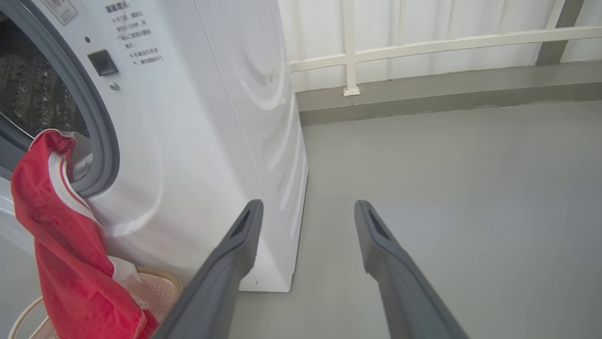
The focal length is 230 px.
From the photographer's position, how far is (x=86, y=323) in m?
0.344

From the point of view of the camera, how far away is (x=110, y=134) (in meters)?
0.263

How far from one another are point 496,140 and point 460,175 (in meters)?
0.226

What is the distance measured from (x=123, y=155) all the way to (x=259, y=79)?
0.206 m

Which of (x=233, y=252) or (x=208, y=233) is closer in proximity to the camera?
(x=233, y=252)

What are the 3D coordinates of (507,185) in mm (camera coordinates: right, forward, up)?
(515, 554, -45)

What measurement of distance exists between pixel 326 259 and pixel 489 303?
0.948 ft

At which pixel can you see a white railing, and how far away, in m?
(423, 46), 0.824 m

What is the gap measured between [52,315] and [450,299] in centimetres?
64.9

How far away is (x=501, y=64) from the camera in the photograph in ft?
3.099

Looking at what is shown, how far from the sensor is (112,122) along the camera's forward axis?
0.829ft

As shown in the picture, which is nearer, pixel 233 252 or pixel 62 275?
pixel 233 252

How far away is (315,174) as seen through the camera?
0.720m

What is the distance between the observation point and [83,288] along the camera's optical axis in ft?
1.095

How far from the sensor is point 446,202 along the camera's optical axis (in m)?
0.552

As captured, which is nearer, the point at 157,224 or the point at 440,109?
the point at 157,224

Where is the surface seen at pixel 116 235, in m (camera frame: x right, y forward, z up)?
(-0.296, 0.366, -0.111)

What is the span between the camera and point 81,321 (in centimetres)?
34.4
